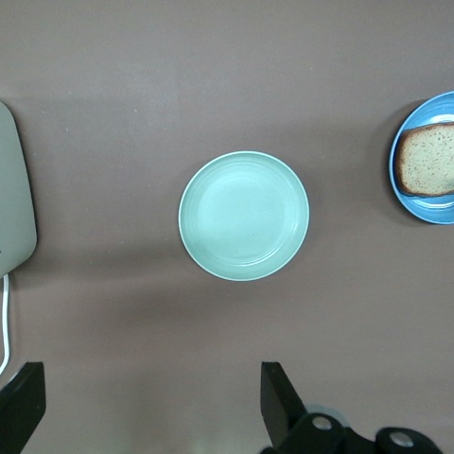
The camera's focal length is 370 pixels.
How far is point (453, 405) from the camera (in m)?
0.65
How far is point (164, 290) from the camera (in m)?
0.60
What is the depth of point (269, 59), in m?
0.54
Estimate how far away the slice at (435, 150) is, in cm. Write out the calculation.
True size ~ 10.7 cm
Edge pixels: (435, 124), (435, 196)
Size in the image = 196 - 124 = 72 px
Depth = focal length * true size / size in the image = 370 * 10.7 / 72 = 55.0 cm
